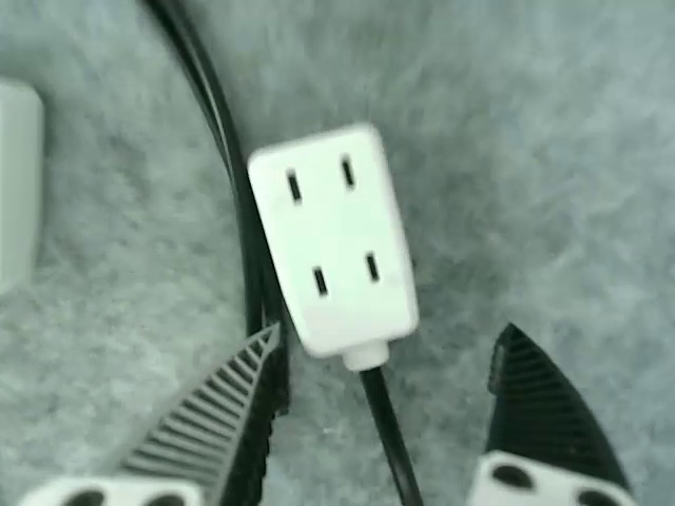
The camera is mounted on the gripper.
if the fingers only open to 50 mm, is the outlet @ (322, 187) narrow enough for them? Write 1 for yes and 0 for no.
Answer: 1
To get to the outlet in this view, which way must the white socket block @ (22, 111) slide, left or right?
Answer: right
The outlet stays where it is. Does the white socket block @ (22, 111) need to move up or down in the image to get there?
Answer: down
